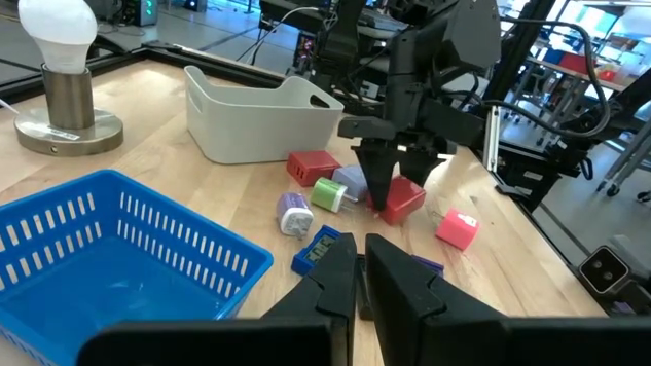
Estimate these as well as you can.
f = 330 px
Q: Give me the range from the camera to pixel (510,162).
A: Approximately 34.0 in.
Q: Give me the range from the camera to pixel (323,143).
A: Approximately 21.1 in.
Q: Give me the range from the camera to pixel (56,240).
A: Approximately 9.8 in.
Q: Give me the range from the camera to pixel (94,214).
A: Approximately 10.7 in.
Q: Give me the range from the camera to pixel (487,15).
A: Approximately 12.9 in.
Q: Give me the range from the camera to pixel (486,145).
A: Approximately 29.8 in.
